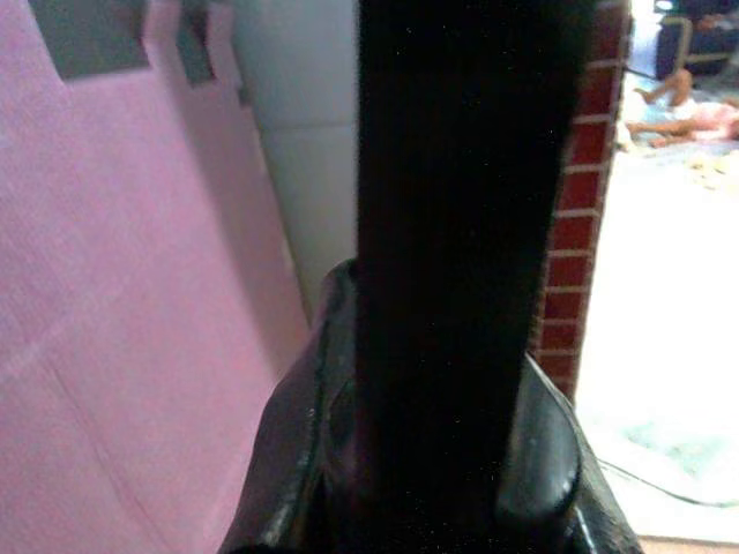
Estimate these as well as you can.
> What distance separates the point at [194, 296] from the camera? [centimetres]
30.4
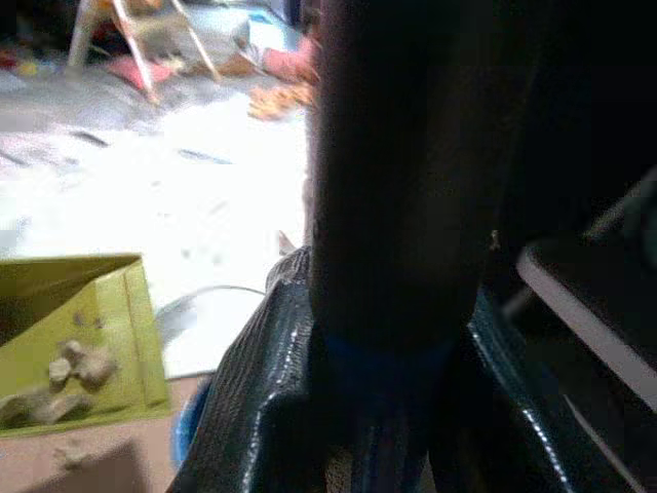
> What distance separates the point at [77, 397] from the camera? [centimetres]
54.4
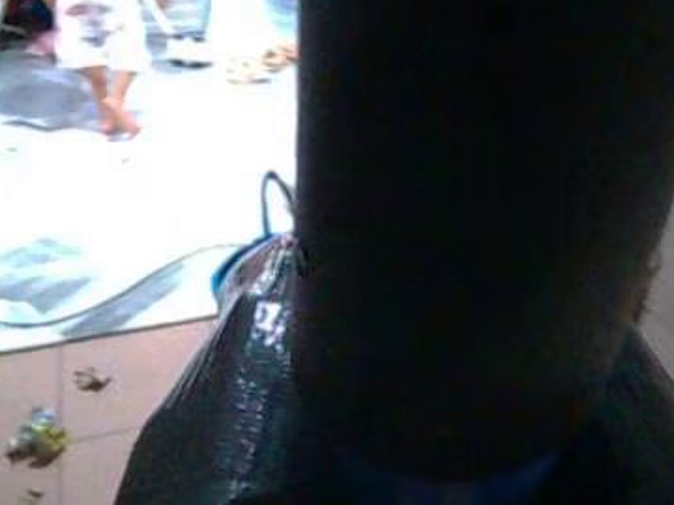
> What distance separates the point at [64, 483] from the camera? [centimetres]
112.4
